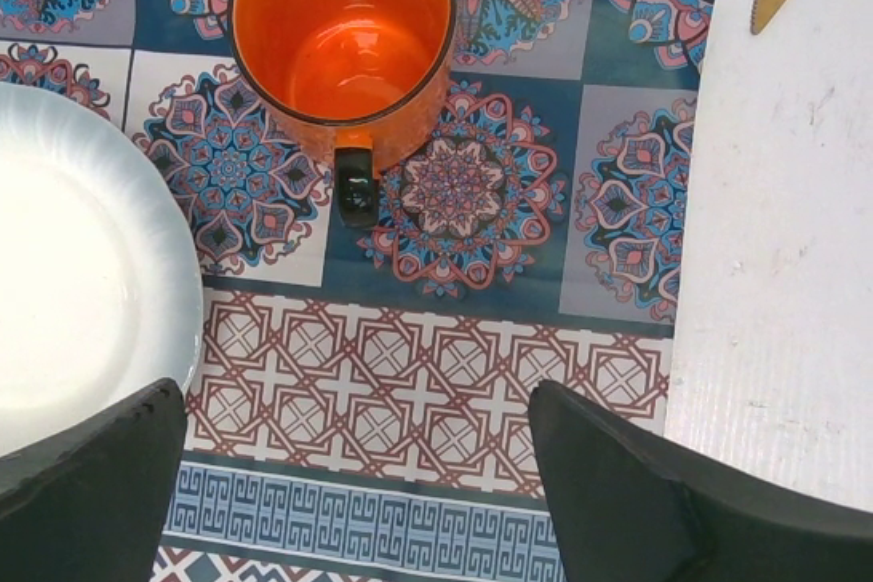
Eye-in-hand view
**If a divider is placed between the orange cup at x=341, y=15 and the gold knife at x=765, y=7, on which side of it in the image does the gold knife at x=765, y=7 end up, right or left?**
Right.

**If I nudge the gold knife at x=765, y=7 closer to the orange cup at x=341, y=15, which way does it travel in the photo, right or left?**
Left.

